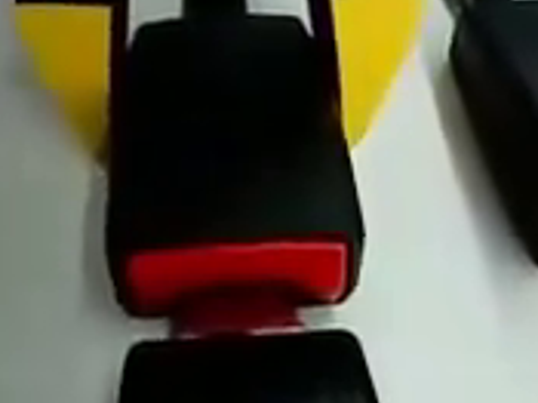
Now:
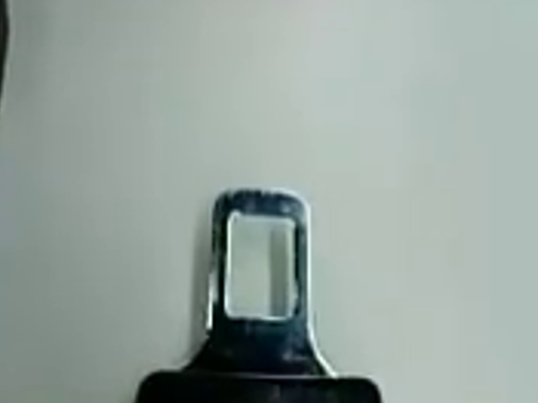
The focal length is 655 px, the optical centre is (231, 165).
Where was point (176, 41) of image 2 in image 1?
out of view
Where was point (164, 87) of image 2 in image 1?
out of view
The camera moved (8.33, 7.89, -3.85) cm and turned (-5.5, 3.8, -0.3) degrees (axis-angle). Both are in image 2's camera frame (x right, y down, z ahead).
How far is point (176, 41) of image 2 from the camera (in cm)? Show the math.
Match in image 1: out of view, so can't triangulate
Depth by eye ≈ 18.7 cm
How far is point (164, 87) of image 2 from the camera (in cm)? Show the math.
Match in image 1: out of view, so can't triangulate
Depth by eye ≈ 18.0 cm
